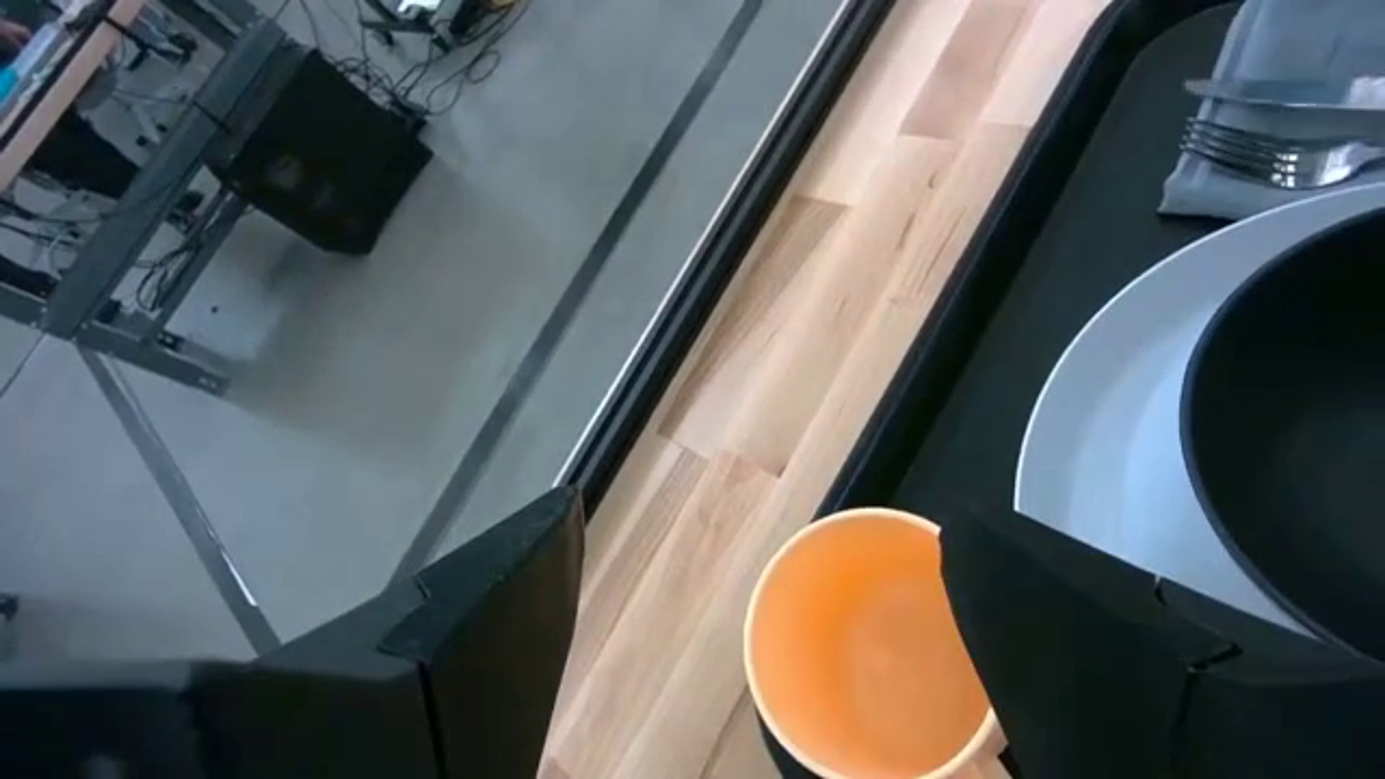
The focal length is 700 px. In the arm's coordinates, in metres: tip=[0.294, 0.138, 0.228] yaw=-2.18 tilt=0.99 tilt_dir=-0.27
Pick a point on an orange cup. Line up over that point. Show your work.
Orange cup: pixel (853, 648)
Where the gripper would land: (978, 706)
Error right in the picture ≈ -0.044 m
Error up in the picture ≈ 0.024 m
Picture right, in the arm's axes = (cos(yaw), sin(yaw)) = (cos(-2.18), sin(-2.18)) = (-0.572, -0.820)
Picture up, in the arm's axes = (-sin(yaw), cos(yaw)) = (0.820, -0.572)
Move = error right * picture right + error up * picture up = -0.044 * (-0.572, -0.820) + 0.024 * (0.820, -0.572) = (0.045, 0.022) m
Goal = tip + move = (0.294, 0.138) + (0.045, 0.022) = (0.339, 0.160) m
Distance to move = sqrt(0.045^2 + 0.022^2) = 0.050 m
Lined up to begin with (within 0.02 m)? 0.050 >= 0.02, so no
